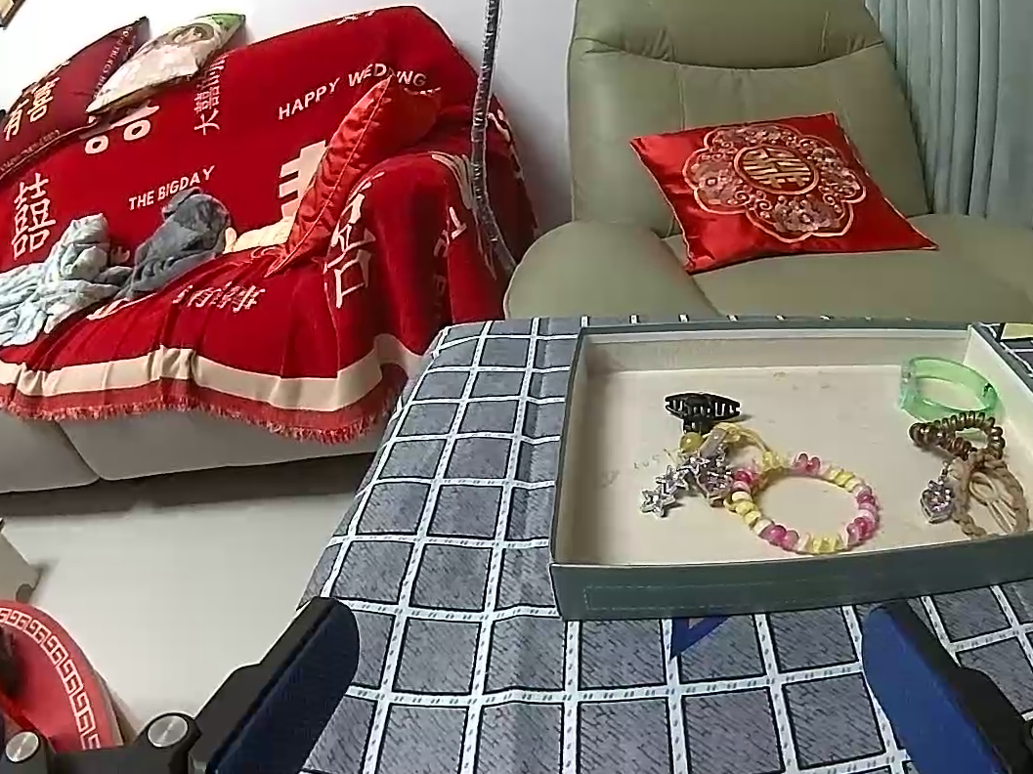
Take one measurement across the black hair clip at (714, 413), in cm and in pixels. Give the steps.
Physical size: about 4.1 cm
Edges: (670, 413), (739, 413)
Size in pixels = 739 - 670 = 69 px
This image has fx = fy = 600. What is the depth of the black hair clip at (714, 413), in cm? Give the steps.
Distance from the camera = focal length * physical size / size in pixels = 600 * 4.1 / 69 = 35.7 cm
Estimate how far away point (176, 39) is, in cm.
105.2
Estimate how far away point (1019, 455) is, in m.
0.307
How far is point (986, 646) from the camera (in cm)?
20.9
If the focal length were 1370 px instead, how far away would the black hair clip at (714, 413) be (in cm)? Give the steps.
Distance from the camera = focal length * physical size / size in pixels = 1370 * 4.1 / 69 = 81.4 cm
